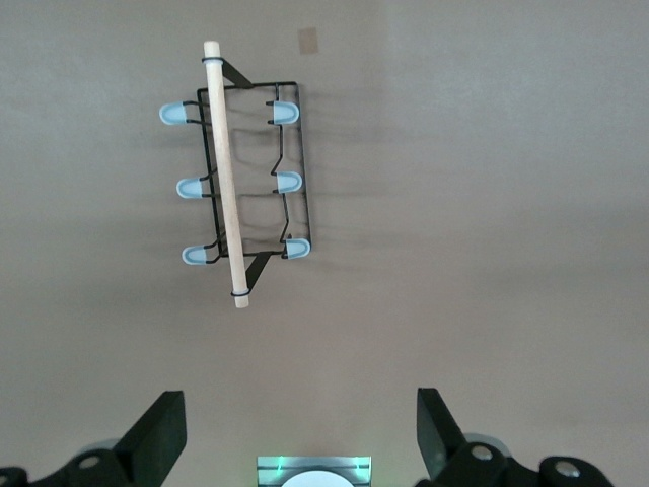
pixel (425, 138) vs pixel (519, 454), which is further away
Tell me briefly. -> Out of pixel (425, 138) and pixel (519, 454), the one further from the camera is pixel (519, 454).
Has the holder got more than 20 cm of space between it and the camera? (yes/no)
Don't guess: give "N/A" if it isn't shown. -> Yes
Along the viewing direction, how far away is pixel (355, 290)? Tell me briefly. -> Relative to the camera, pixel (355, 290) sits at a depth of 58.5 cm.
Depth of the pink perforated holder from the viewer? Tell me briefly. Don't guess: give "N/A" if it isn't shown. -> N/A
